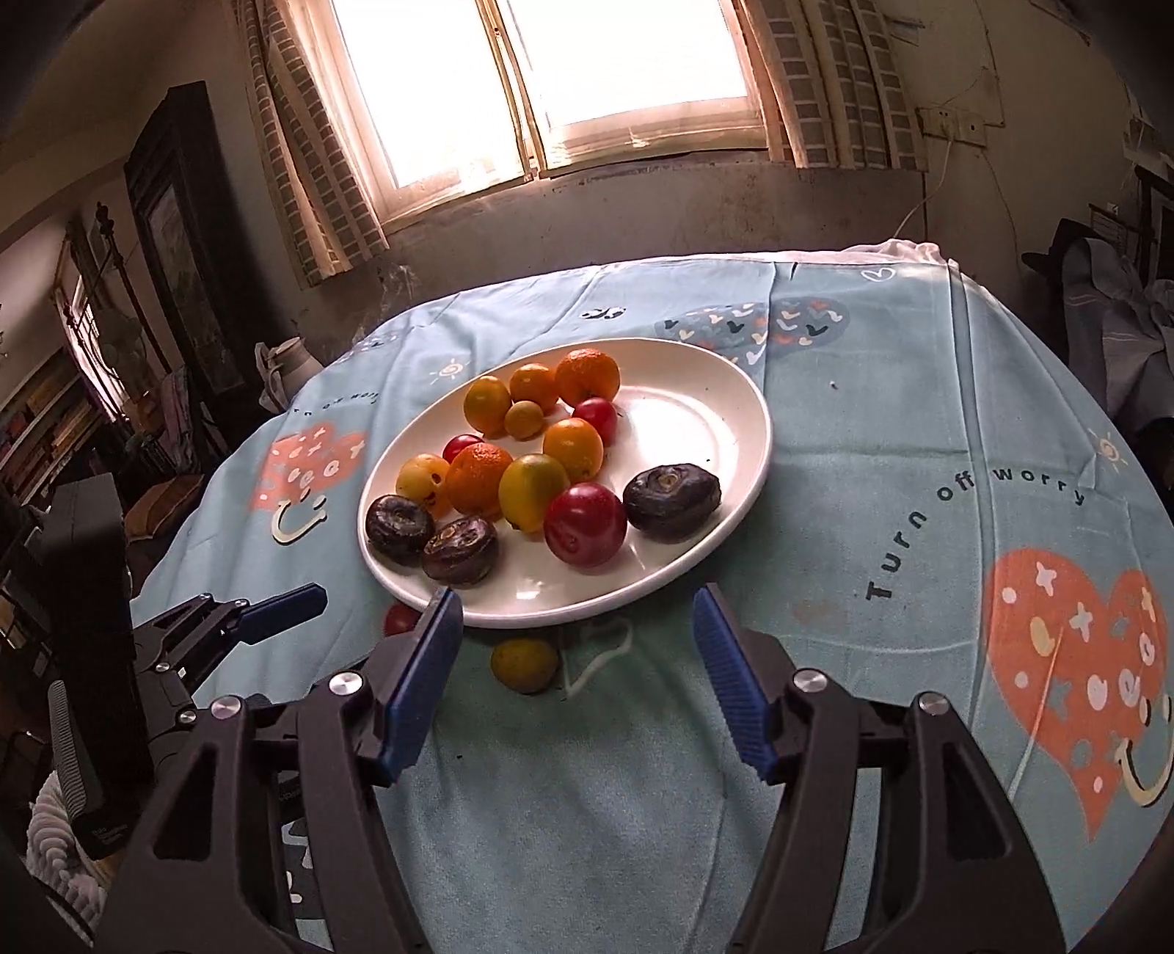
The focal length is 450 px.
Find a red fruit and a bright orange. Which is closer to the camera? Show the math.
Red fruit: at (585, 528), depth ≈ 19.7 cm
Bright orange: at (588, 372), depth ≈ 30.0 cm
Comparison: 19.7 < 30.0
Closer to the camera: red fruit
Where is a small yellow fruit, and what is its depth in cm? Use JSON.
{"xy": [523, 664], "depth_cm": 17.6}
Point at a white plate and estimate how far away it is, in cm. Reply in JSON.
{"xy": [687, 405], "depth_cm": 29.8}
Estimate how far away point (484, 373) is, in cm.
36.2
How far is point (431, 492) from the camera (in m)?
0.261
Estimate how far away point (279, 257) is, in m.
1.166
